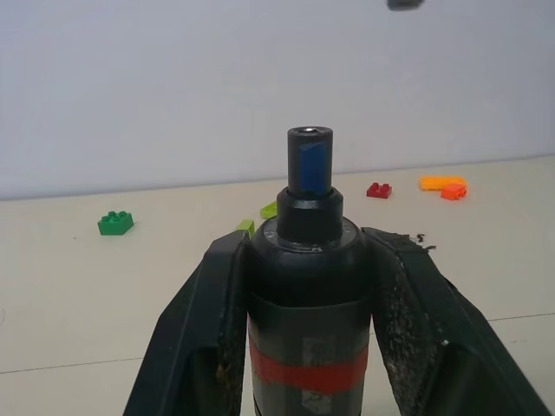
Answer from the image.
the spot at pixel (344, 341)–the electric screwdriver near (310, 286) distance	1.8cm
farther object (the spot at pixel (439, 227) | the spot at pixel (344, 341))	the spot at pixel (439, 227)
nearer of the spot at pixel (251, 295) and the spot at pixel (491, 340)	the spot at pixel (491, 340)
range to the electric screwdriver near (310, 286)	7.7cm
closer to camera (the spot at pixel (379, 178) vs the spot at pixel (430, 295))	the spot at pixel (430, 295)
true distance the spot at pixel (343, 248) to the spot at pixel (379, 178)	56.8cm
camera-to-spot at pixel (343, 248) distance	8.1cm
